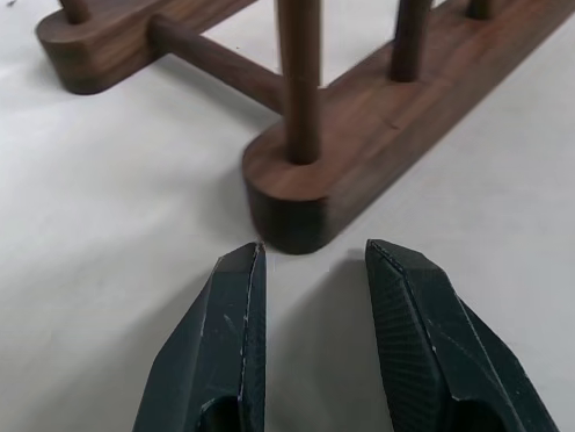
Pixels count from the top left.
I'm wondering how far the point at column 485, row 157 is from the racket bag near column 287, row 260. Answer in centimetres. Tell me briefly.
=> I can't find the racket bag in this picture.
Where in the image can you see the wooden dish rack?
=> column 366, row 112
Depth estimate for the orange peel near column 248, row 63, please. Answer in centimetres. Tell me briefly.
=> I don't see any orange peel in this image.
